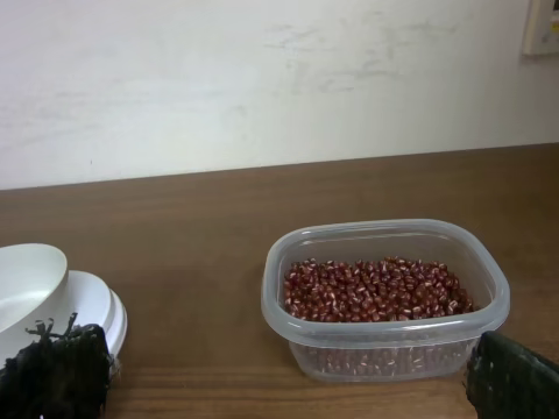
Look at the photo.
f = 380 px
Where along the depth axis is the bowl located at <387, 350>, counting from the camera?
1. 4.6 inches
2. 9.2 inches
2
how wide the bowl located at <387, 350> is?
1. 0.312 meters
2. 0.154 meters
2
